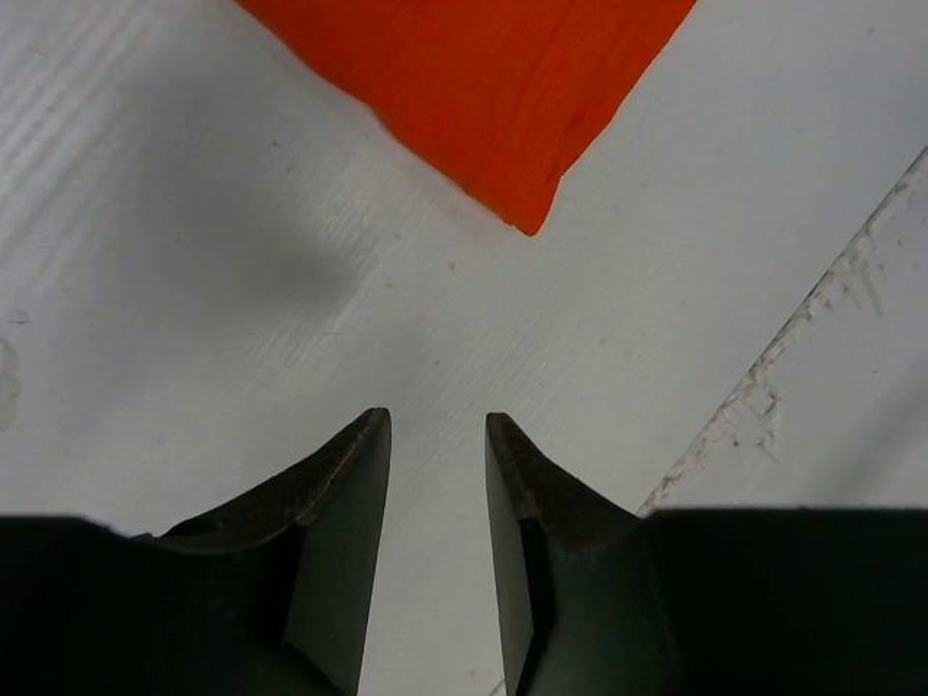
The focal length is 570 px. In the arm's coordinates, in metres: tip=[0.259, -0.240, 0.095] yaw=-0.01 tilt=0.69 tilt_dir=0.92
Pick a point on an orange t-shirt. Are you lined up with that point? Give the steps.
Orange t-shirt: at (493, 87)
Going straight down, the gripper lands at: (360, 346)
Offset right in the picture ≈ 0.045 m
Offset up in the picture ≈ 0.086 m
Picture right, in the arm's axes = (cos(yaw), sin(yaw)) = (cos(-0.01), sin(-0.01)) = (1.000, -0.010)
Picture up, in the arm's axes = (-sin(yaw), cos(yaw)) = (0.010, 1.000)
Move = offset right × picture right + offset up × picture up = 0.045 × (1.000, -0.010) + 0.086 × (0.010, 1.000) = (0.046, 0.086) m
New position = tip + move = (0.259, -0.240) + (0.046, 0.086) = (0.305, -0.154) m
Distance to move = √(0.046² + 0.086²) = 0.098 m
Lined up (within 0.02 m)? 0.098 ≥ 0.02, so no
